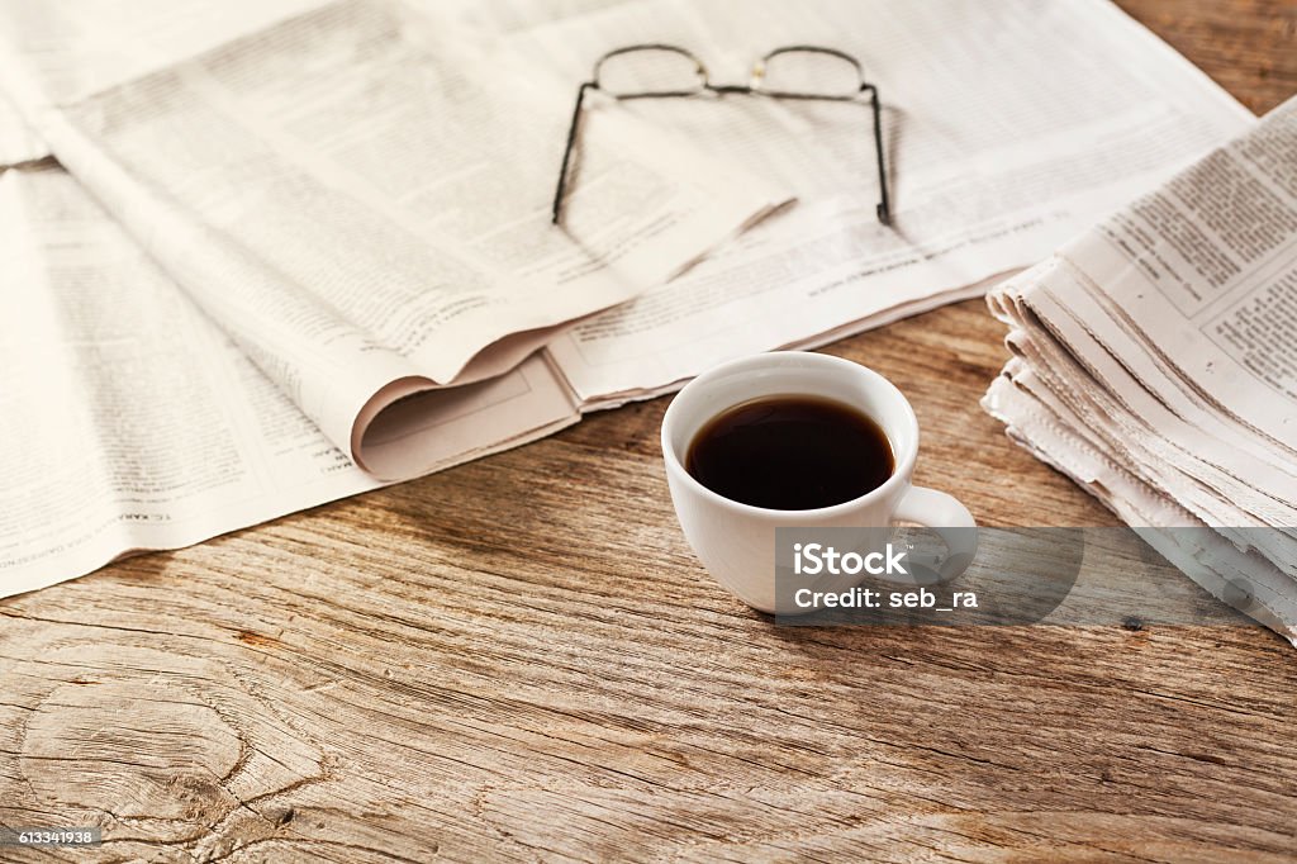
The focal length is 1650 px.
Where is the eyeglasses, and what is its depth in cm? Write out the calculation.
Location: (764, 81)
Opposite edges: (578, 91), (875, 91)
Apparent size = 875 - 578 = 297 px
Physical size ~ 14.8 cm
Distance from the camera = focal length * physical size / apparent size = 1650 * 14.8 / 297 = 82.2 cm
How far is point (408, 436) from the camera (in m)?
0.623
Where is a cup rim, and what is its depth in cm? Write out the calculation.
Location: (775, 360)
Opposite edges: (661, 427), (916, 440)
Apparent size = sqrt((916 - 661)**2 + (440 - 427)**2) = 255 px
Physical size ~ 7.7 cm
Distance from the camera = focal length * physical size / apparent size = 1650 * 7.7 / 255 = 49.8 cm
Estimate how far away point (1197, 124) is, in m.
0.754
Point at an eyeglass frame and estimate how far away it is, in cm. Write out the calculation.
Location: (733, 90)
Opposite edges: (578, 103), (880, 108)
Apparent size = sqrt((880 - 578)**2 + (108 - 103)**2) = 302 px
Physical size ~ 14.8 cm
Distance from the camera = focal length * physical size / apparent size = 1650 * 14.8 / 302 = 80.9 cm
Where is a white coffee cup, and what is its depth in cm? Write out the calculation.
Location: (752, 526)
Opposite edges: (666, 464), (965, 507)
Apparent size = sqrt((965 - 666)**2 + (507 - 464)**2) = 302 px
Physical size ~ 9.4 cm
Distance from the camera = focal length * physical size / apparent size = 1650 * 9.4 / 302 = 51.4 cm
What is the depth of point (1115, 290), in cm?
57.8
